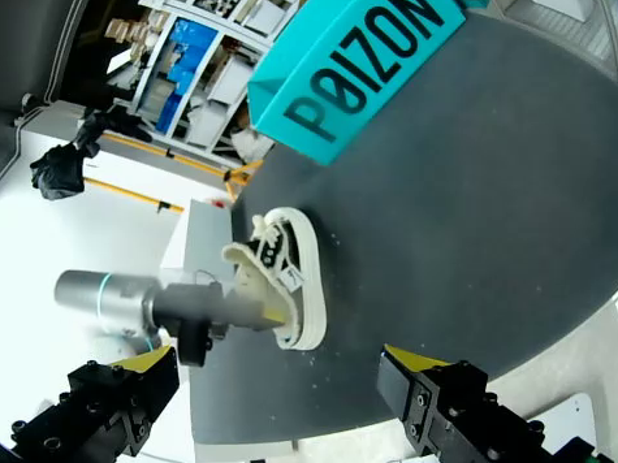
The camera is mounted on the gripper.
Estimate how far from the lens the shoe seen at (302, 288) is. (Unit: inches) 15.5 in
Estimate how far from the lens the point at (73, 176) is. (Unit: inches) 45.7 in
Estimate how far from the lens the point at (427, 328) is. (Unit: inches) 10.1 in
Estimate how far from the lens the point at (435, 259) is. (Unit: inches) 10.9 in
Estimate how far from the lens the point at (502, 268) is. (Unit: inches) 8.3 in
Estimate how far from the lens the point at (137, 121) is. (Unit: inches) 72.3 in
